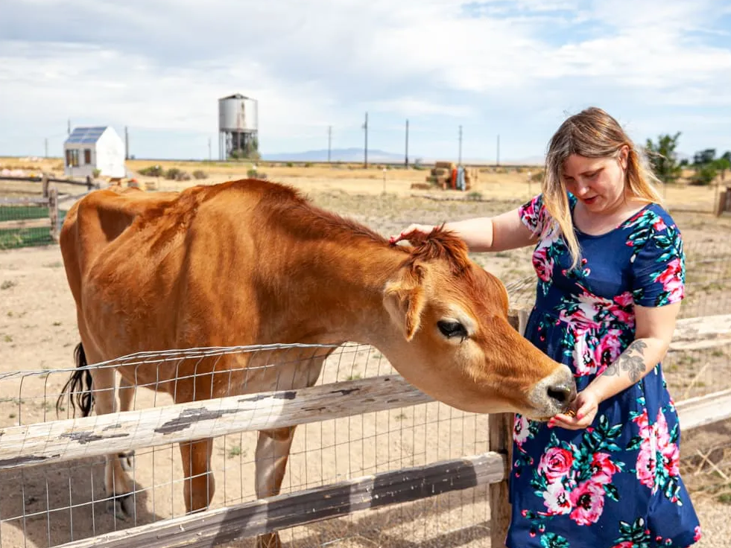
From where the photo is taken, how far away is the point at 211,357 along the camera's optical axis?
11.3ft

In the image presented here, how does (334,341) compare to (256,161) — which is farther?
(256,161)

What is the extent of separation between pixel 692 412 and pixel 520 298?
1.48 meters

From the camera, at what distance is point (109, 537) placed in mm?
2624

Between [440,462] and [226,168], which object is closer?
[440,462]

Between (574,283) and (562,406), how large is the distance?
1.54ft

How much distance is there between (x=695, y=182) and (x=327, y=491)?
51.5 metres

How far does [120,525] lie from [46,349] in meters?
3.80

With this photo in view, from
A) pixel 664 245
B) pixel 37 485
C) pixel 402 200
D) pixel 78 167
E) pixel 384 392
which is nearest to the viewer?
pixel 664 245

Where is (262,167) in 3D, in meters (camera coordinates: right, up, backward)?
(-11.99, 12.46, -80.53)

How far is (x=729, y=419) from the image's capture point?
6168mm

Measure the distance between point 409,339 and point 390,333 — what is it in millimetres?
310

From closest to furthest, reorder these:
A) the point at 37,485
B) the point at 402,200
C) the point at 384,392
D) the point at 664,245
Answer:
the point at 664,245
the point at 384,392
the point at 37,485
the point at 402,200

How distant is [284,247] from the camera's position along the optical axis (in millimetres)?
3413

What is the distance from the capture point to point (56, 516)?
470 centimetres

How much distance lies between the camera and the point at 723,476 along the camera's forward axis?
4.99 metres

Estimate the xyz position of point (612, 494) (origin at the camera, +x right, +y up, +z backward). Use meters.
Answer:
(0.90, -0.81, -2.44)

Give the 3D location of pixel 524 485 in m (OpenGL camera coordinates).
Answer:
(0.62, -0.82, -2.60)

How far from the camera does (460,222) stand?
3.05m

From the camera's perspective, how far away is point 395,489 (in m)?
3.30

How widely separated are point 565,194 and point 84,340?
388 centimetres

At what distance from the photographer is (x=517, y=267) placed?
12947 mm

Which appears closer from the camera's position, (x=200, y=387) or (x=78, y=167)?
(x=200, y=387)
